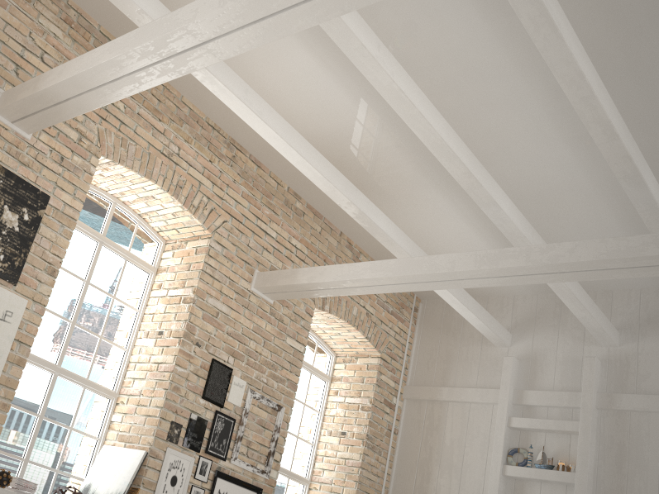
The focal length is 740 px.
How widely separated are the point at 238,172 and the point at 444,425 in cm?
407

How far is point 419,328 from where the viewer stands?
9.99m

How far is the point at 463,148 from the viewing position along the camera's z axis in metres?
5.89

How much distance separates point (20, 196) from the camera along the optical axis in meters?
5.28

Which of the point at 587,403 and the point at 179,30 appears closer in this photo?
the point at 179,30

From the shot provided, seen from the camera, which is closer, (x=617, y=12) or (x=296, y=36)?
(x=617, y=12)

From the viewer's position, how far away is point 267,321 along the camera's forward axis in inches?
297

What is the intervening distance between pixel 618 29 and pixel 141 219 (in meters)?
4.27

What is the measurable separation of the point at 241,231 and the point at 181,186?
2.94 ft

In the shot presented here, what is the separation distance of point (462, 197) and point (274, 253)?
1.94m

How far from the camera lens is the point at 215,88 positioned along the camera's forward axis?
5.51m

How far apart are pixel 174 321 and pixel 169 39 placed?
323 cm

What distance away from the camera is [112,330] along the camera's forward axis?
6728 millimetres

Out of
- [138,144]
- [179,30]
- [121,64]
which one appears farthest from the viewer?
[138,144]

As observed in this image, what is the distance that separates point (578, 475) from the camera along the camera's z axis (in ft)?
26.1

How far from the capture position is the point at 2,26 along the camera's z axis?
5.31 metres

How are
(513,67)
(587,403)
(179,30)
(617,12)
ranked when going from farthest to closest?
(587,403), (513,67), (617,12), (179,30)

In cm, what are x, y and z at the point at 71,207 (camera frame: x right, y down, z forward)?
(-205, -32, 568)

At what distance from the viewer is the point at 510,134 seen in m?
6.60

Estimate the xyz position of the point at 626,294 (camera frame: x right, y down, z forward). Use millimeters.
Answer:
(3191, 530, 8775)

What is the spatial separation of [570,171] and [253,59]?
294 cm

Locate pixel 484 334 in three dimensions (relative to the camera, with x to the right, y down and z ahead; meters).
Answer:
(1.76, 1.02, 8.97)

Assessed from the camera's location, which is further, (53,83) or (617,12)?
(617,12)
